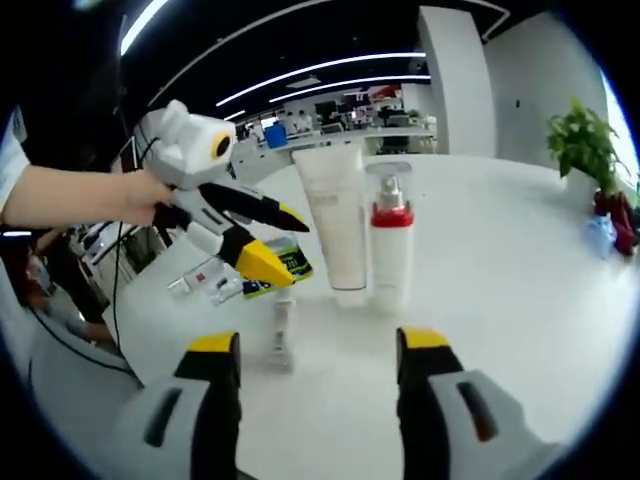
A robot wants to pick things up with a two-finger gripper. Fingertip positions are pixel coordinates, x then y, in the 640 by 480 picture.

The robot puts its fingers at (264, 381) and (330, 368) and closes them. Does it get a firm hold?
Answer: No

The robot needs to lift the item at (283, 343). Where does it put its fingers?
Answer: [[261, 341], [317, 326]]

